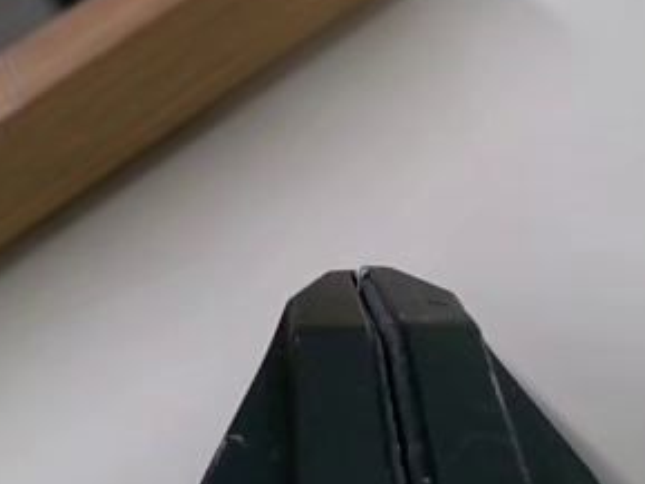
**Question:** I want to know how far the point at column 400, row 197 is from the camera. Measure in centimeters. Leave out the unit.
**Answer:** 12.4

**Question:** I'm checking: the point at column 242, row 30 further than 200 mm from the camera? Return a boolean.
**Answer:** False

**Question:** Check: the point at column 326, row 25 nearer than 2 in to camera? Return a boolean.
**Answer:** False

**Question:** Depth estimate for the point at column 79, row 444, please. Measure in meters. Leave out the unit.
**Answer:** 0.115

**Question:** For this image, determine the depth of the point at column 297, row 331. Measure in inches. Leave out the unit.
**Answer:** 3.0

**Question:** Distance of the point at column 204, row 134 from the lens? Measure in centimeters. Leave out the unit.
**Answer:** 13.2

